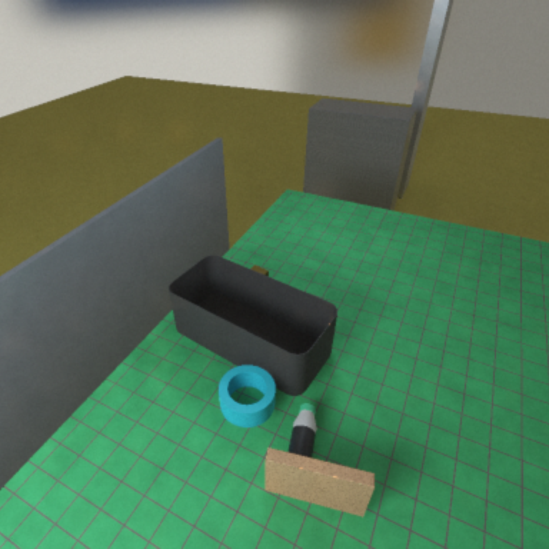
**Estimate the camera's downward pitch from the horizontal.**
roughly 39°

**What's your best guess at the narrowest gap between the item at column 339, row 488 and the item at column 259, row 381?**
roughly 100 mm

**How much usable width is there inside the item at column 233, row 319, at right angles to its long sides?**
roughly 165 mm

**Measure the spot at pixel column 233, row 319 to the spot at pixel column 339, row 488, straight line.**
roughly 473 mm

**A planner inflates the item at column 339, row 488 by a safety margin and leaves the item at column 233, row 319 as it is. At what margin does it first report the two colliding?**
roughly 173 mm

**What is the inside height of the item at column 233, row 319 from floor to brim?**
roughly 126 mm

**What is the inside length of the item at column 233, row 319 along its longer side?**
roughly 353 mm

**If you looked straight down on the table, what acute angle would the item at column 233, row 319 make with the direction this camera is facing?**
roughly 58°

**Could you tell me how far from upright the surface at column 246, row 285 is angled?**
roughly 0°

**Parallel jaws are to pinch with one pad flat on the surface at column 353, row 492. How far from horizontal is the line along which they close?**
roughly 0°

